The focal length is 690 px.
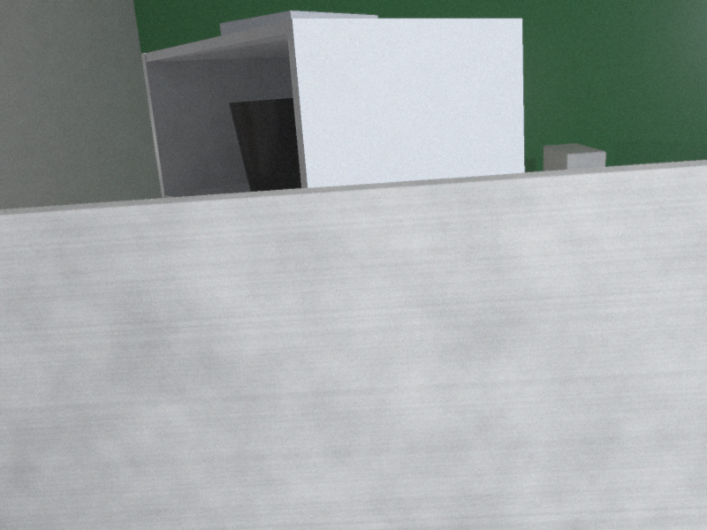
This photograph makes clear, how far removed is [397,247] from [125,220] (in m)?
0.13

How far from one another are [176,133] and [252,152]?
110 mm

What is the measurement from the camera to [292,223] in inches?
13.22

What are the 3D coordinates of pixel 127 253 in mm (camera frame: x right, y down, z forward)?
(-112, -5, 342)

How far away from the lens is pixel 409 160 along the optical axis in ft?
1.99

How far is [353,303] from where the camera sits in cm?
34.5

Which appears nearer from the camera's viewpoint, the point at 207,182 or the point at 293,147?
the point at 293,147

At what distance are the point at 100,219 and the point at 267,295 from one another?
0.09 metres

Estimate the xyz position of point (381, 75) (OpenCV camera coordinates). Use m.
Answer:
(0.023, -0.157, 0.572)

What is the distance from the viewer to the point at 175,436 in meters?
0.37

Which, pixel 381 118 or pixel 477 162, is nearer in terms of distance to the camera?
pixel 381 118

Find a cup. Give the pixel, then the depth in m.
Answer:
(268, 143), 0.706 m

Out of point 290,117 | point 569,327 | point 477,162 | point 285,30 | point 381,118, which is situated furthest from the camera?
point 290,117

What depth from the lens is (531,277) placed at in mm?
338

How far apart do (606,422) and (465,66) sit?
1.249 feet

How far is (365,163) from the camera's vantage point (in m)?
0.57

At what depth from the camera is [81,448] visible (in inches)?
14.58

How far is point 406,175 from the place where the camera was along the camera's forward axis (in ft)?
1.99
